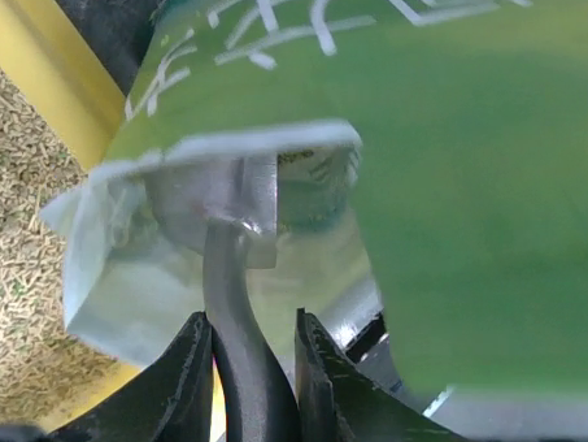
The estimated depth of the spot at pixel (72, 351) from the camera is 35 centimeters.
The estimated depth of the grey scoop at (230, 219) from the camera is 14 centimeters.
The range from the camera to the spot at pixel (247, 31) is 16 centimeters.
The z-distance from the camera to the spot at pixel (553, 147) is 12 centimeters.
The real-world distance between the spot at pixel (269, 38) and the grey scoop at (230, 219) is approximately 5 centimeters.
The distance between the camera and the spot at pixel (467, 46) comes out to 14 centimeters.
